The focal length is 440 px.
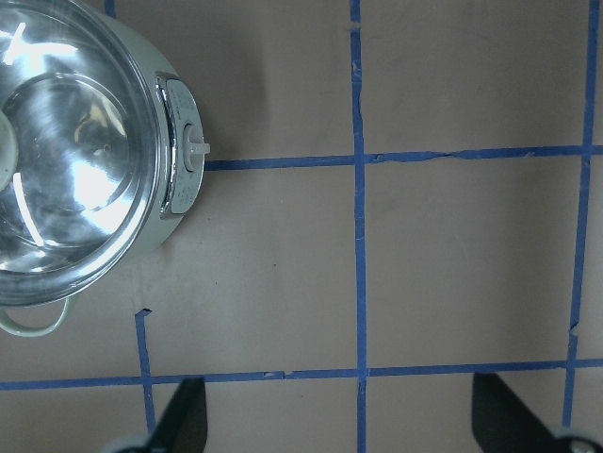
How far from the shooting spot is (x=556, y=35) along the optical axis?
1.422 ft

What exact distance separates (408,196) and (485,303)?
148 millimetres

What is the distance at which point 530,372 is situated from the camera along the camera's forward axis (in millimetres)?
494

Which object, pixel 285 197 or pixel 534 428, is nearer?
pixel 534 428

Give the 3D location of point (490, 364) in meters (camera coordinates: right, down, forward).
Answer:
(0.207, 0.159, 0.492)

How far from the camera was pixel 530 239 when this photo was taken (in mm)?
468

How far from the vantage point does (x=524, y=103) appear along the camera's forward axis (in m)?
0.44

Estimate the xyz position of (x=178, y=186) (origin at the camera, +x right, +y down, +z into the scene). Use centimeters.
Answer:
(-10.4, -3.0, 35.3)

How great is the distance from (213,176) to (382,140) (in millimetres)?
180

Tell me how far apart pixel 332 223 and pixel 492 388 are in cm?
33.8

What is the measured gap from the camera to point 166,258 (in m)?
0.47

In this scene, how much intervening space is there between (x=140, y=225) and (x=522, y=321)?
41.1 cm

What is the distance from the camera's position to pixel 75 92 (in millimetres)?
392

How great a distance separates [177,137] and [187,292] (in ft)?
0.65

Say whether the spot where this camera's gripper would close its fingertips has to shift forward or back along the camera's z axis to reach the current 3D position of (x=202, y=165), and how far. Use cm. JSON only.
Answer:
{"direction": "forward", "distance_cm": 23.6}

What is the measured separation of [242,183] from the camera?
45.7cm

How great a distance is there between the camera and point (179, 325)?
483mm

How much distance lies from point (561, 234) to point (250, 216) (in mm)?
334

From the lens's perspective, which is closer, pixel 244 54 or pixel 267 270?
pixel 244 54

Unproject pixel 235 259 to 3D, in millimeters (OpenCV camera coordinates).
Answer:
(-78, 38, 471)

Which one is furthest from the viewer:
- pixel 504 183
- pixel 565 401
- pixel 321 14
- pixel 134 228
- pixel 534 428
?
pixel 565 401

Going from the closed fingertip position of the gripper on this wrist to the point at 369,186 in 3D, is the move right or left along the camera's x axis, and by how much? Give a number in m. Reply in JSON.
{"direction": "right", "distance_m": 0.055}

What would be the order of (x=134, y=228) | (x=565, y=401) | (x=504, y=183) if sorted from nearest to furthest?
(x=134, y=228), (x=504, y=183), (x=565, y=401)

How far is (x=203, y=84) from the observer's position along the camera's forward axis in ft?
1.45

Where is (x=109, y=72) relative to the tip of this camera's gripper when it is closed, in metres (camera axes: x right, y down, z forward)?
(-0.168, -0.181, 0.186)

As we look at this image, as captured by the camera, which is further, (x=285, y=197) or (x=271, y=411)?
(x=271, y=411)

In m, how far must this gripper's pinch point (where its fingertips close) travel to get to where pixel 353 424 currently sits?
0.39
